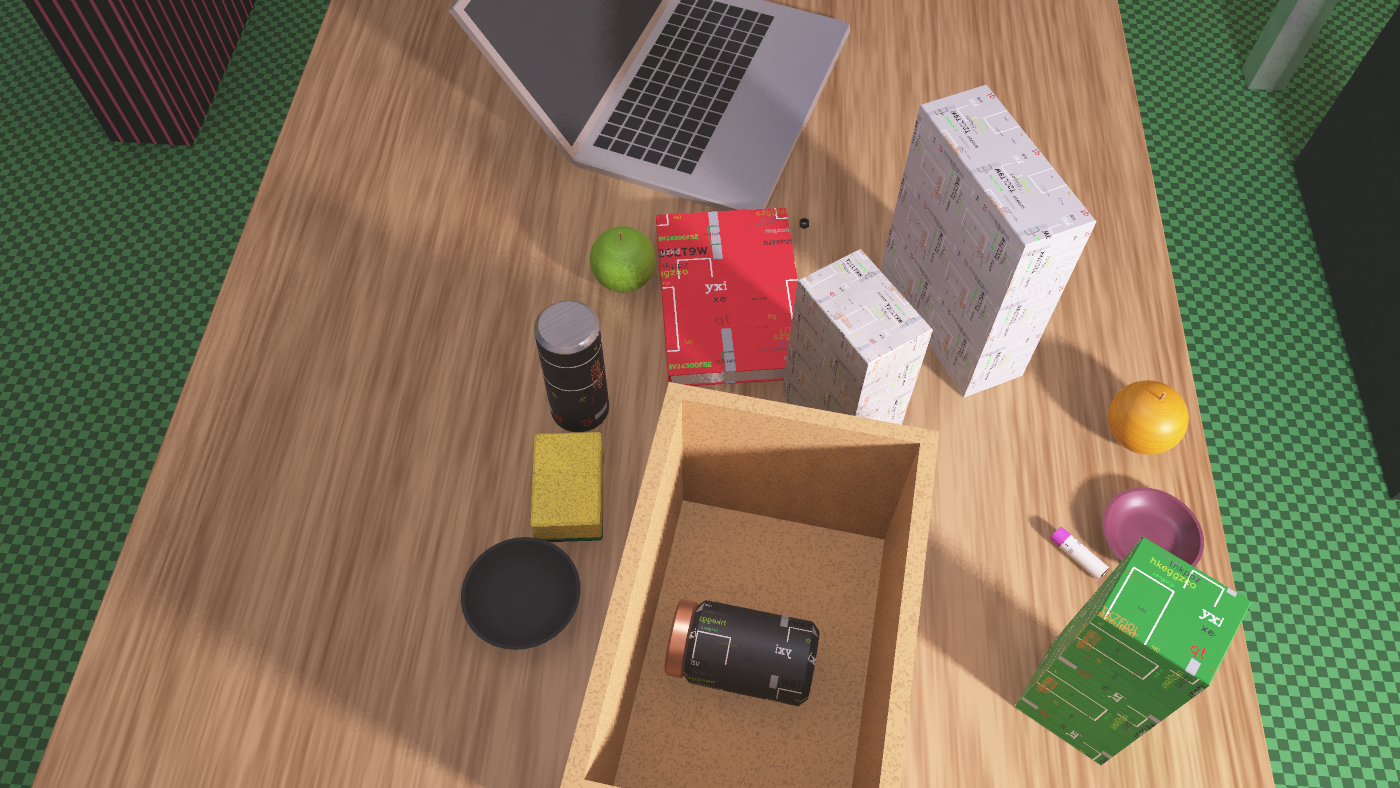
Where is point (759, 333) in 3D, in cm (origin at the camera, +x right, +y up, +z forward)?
(5.5, 5.6, 101.0)

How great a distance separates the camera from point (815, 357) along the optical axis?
0.89 meters

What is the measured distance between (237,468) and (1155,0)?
93.67 inches

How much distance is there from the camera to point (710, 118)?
3.831 ft

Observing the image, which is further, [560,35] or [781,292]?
[560,35]

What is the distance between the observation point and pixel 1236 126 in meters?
2.33

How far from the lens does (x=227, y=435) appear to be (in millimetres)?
972

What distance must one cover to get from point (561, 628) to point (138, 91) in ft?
5.92

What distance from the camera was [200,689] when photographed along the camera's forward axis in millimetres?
852

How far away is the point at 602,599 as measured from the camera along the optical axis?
0.89 m

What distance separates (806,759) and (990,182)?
18.35 inches

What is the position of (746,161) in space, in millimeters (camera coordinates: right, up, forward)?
(49, 243, 1136)

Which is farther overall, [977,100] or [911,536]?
[977,100]

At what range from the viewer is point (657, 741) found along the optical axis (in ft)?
2.73

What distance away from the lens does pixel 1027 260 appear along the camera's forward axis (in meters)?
0.83

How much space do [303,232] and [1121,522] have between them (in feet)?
2.71

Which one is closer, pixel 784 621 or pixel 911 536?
pixel 911 536
